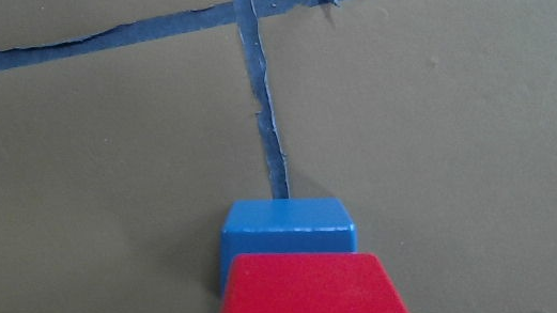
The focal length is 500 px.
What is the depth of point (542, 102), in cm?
23.2
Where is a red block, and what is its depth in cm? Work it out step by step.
Position in the image: (287, 301)
Endpoints: (223, 301), (402, 301)
Span in the image = 402 - 223 = 179 px
Real span ≈ 4.9 cm
Depth = focal length × real span / span in the image = 500 × 4.9 / 179 = 13.7 cm
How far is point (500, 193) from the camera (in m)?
0.231
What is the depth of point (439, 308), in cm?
22.9
